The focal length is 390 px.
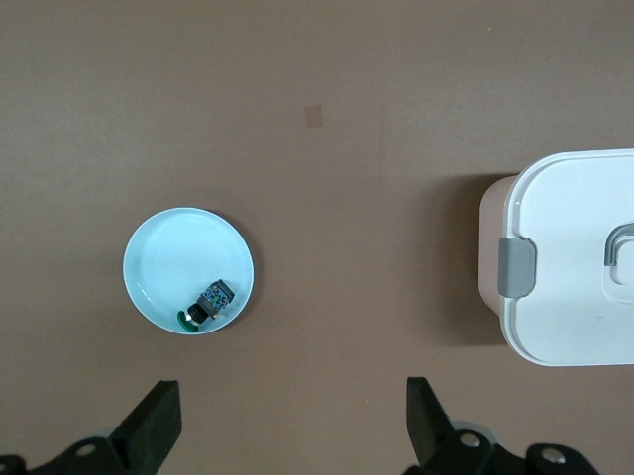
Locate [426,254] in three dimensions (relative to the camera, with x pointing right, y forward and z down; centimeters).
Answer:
(15.5, 55.8, 1.9)

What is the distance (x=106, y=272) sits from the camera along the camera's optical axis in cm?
56.2

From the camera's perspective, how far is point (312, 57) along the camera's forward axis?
519 millimetres

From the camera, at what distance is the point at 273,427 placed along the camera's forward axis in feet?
1.96

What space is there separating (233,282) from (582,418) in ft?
1.90

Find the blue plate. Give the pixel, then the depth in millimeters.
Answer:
(159, 258), 556 millimeters

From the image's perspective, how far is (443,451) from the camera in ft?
0.33

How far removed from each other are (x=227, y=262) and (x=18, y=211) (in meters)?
0.31

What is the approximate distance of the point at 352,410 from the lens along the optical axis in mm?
593

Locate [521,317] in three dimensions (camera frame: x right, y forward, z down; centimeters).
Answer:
(21.6, 41.0, 8.1)

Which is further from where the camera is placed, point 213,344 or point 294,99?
point 213,344

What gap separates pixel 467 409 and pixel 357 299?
0.814 ft

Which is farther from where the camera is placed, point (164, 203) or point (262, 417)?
point (262, 417)

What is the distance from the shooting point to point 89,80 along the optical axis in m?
0.52

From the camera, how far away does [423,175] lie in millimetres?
542

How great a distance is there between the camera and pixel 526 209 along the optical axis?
15.48 inches

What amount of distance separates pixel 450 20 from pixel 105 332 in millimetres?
665
